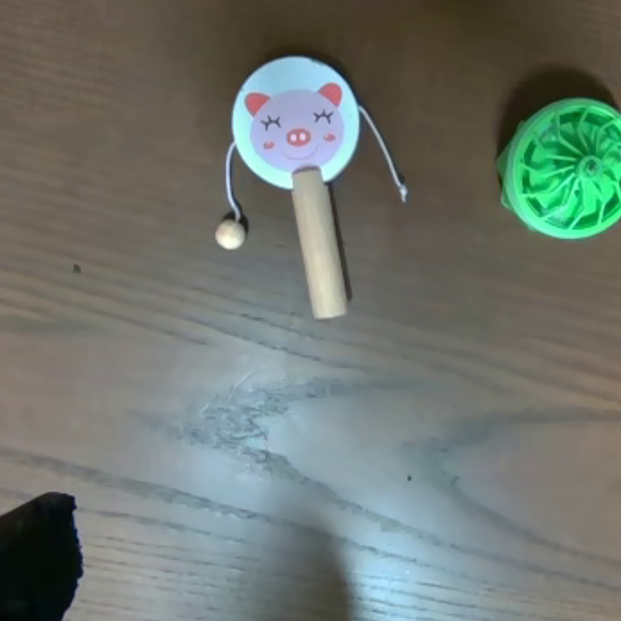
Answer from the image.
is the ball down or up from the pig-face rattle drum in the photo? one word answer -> Down.
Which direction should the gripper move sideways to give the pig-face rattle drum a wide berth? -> Right.
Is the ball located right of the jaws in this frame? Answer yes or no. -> No.
